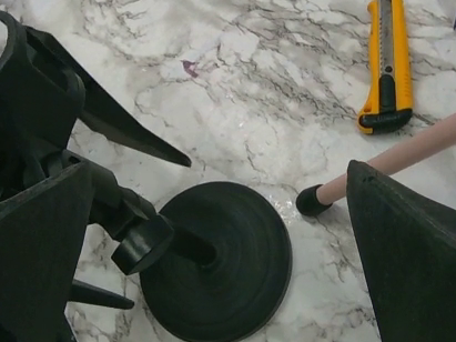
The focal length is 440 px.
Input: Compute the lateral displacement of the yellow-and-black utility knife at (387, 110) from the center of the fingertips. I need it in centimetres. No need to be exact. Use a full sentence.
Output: Lining my fingers up with the yellow-and-black utility knife at (387, 110) takes a sideways move of 12 centimeters right.
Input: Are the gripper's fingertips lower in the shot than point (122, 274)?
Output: No.
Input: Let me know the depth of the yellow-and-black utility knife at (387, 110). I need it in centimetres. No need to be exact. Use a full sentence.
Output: The estimated depth of the yellow-and-black utility knife at (387, 110) from the camera is 32 centimeters.
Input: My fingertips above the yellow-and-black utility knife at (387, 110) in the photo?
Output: No.
